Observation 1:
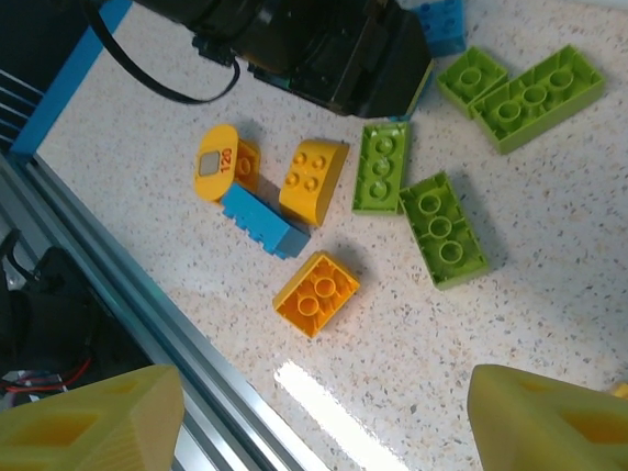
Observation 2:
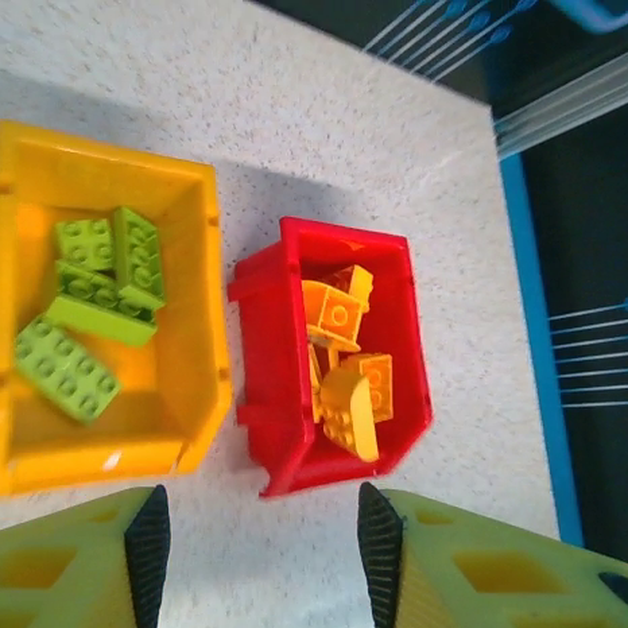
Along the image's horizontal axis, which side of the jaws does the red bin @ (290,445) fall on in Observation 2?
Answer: right
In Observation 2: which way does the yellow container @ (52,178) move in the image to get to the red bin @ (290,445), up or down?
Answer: down
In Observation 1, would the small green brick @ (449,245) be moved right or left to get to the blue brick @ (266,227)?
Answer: left
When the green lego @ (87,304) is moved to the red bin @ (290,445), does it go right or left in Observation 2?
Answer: right
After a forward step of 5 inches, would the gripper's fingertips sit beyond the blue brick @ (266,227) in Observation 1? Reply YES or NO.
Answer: NO
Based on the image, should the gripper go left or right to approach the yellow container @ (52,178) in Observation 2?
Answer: left
